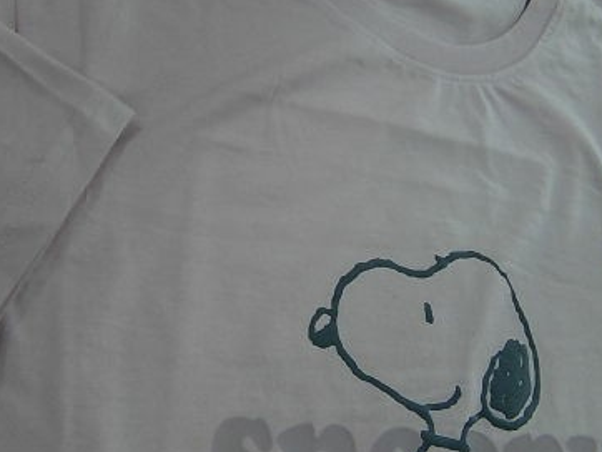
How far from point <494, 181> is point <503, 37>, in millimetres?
82 millimetres
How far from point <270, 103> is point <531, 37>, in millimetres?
170 millimetres
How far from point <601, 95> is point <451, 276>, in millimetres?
158 millimetres
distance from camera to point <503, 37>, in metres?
0.409 metres
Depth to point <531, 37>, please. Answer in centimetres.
41.9 centimetres
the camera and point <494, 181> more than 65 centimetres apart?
No
